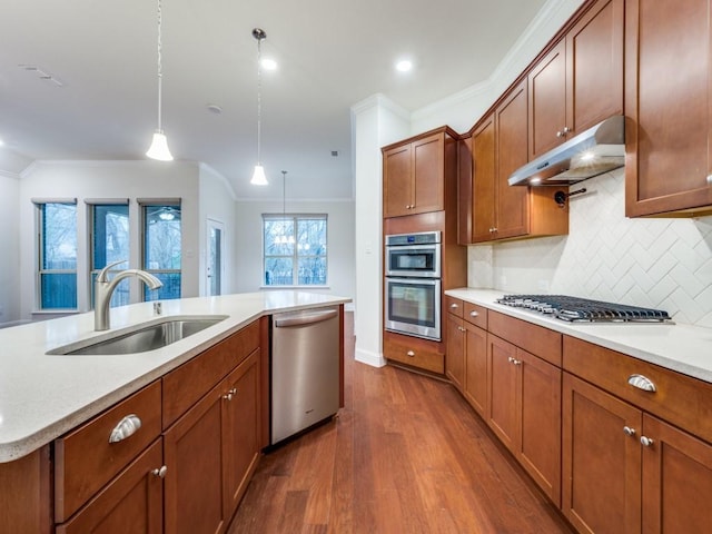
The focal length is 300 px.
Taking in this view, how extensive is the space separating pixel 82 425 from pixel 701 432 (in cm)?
143

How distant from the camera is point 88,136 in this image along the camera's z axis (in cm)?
441

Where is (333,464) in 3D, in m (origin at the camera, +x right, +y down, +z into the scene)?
(-0.13, 1.15, 1.72)

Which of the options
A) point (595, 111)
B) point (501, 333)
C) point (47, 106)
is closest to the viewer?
point (595, 111)

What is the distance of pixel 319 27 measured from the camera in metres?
2.37

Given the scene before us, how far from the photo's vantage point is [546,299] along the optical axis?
1761 millimetres

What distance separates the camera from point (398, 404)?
2.44 meters

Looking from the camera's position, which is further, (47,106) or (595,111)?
(47,106)

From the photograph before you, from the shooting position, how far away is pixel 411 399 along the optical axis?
252 centimetres

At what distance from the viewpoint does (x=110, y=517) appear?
0.64 meters

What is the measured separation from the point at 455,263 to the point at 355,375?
1.54m

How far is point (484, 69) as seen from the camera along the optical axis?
114 inches

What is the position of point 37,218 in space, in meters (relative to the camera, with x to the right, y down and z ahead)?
(-5.81, -0.88, 5.41)

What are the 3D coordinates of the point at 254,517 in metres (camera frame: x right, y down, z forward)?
(-0.47, 1.16, 1.37)

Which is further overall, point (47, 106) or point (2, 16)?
point (47, 106)

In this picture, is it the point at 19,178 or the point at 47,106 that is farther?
the point at 19,178

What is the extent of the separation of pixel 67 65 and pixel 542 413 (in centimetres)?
471

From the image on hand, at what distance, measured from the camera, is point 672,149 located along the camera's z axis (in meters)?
1.07

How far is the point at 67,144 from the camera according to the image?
4.68 m

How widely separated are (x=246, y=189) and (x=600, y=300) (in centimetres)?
682

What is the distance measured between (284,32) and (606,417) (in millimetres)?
3176

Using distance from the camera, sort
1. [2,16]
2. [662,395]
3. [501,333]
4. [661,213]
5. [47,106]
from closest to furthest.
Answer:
1. [662,395]
2. [661,213]
3. [501,333]
4. [2,16]
5. [47,106]

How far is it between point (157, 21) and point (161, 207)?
395cm
